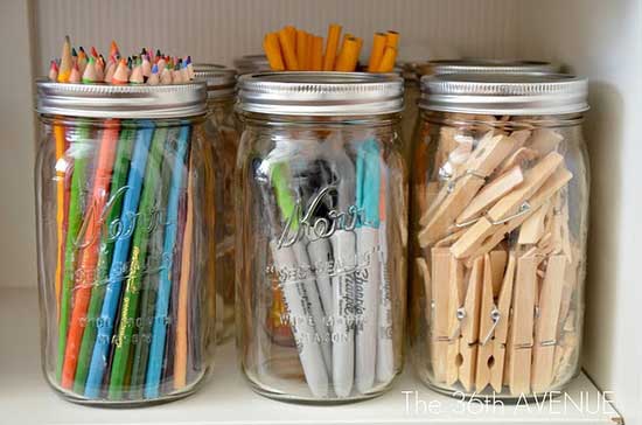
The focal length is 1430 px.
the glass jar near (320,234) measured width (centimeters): 8.8
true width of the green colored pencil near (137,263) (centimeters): 0.7
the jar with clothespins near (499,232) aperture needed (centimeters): 9.2
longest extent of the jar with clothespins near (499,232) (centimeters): 17.0
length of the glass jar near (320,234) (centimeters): 17.4
